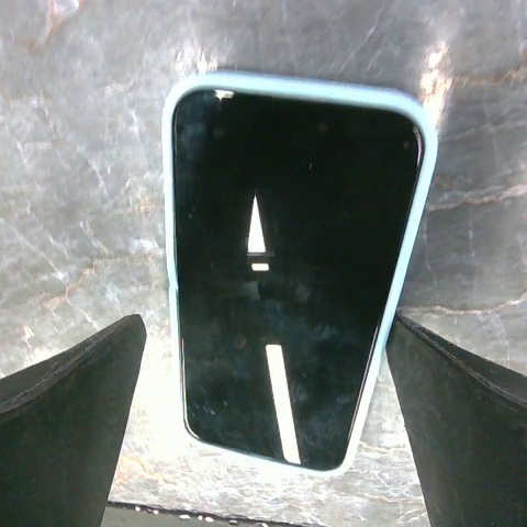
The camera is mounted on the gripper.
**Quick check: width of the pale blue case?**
8.0 centimetres.

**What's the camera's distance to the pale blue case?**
13.9 centimetres.

